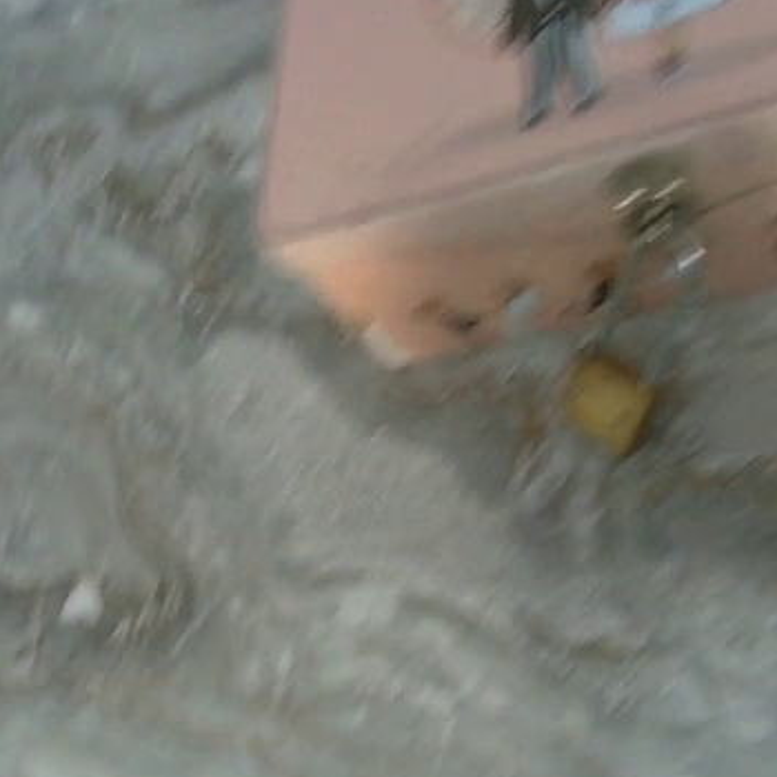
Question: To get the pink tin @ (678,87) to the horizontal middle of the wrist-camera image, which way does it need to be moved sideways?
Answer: left

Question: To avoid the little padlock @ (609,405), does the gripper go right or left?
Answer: left

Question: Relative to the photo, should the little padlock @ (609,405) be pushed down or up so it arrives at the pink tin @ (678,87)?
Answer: up

